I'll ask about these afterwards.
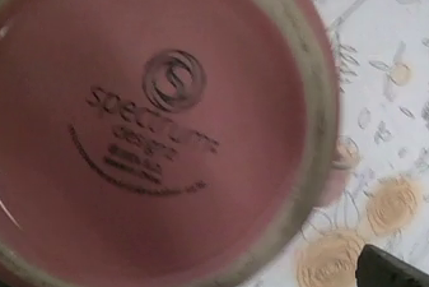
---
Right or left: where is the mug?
left
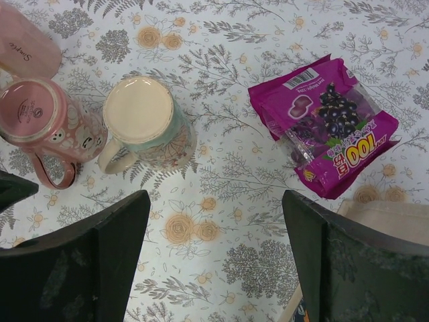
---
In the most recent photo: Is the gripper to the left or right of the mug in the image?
right
